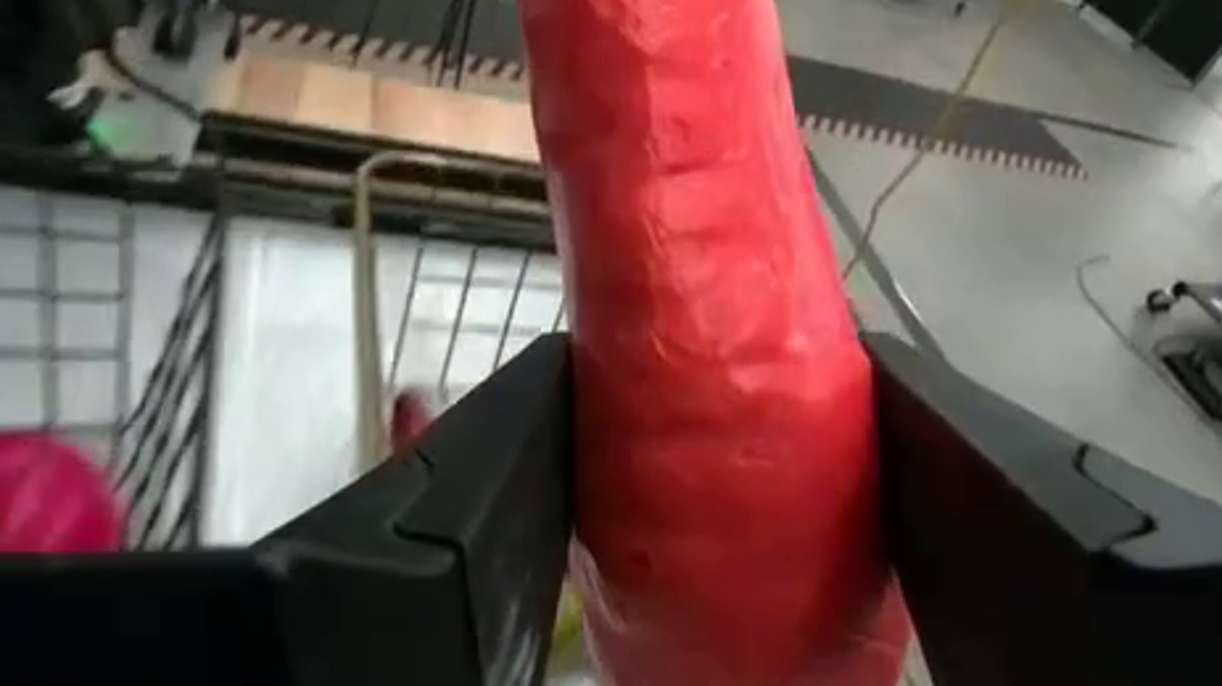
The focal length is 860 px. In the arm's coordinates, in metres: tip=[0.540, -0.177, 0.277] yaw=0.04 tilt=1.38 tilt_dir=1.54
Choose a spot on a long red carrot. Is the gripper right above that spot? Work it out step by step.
Long red carrot: at (690, 251)
Spot straight below the gripper: (712, 376)
Error right in the image ≈ -0.011 m
Error up in the image ≈ -0.007 m (measured parallel to the ground, though from here the point appears above the landing spot)
Image right, in the arm's axes = (cos(yaw), sin(yaw)) = (cos(0.04), sin(0.04)) = (0.999, 0.040)
Image up, in the arm's axes = (-sin(yaw), cos(yaw)) = (-0.040, 0.999)
Move = error right * image right + error up * image up = -0.011 * (0.999, 0.040) + (-0.007) * (-0.040, 0.999) = (-0.011, -0.007) m
Target = tip + move = (0.540, -0.177) + (-0.011, -0.007) = (0.529, -0.184) m
Distance to move = sqrt((-0.011)^2 + (-0.007)^2) = 0.013 m
Lined up (within 0.02 m)? 0.013 < 0.02, so yes
